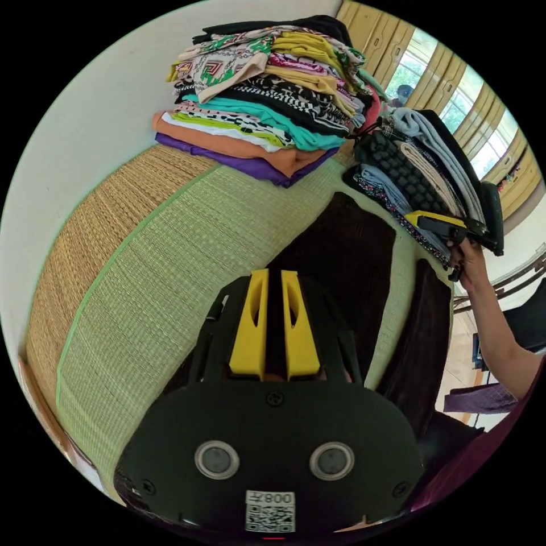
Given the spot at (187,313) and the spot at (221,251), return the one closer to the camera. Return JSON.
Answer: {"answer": "spot at (187,313)"}
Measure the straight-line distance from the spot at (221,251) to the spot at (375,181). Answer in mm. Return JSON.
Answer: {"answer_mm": 363}
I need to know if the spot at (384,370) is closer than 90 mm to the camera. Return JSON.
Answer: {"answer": false}
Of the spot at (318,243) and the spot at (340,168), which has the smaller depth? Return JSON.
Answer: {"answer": "spot at (318,243)"}
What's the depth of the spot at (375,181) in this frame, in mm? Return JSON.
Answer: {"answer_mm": 282}
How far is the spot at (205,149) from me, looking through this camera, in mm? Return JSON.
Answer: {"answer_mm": 275}
